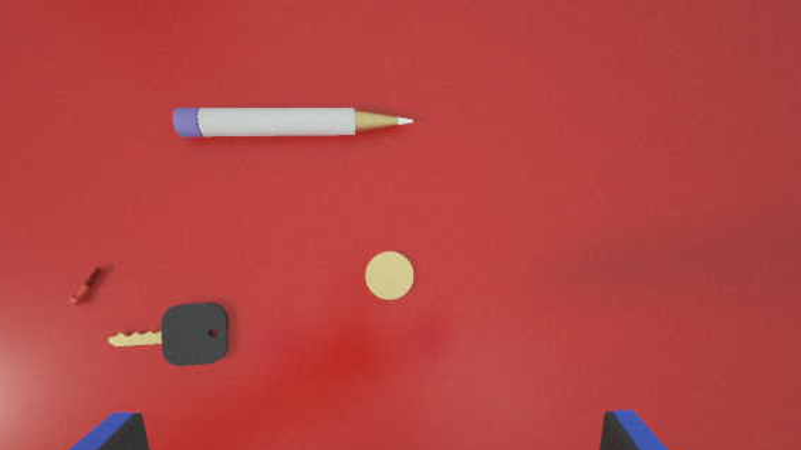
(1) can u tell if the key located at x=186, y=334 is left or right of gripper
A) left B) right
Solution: A
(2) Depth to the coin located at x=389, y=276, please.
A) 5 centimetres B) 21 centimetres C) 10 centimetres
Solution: B
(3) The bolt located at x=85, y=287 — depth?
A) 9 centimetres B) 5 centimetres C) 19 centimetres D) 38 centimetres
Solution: C
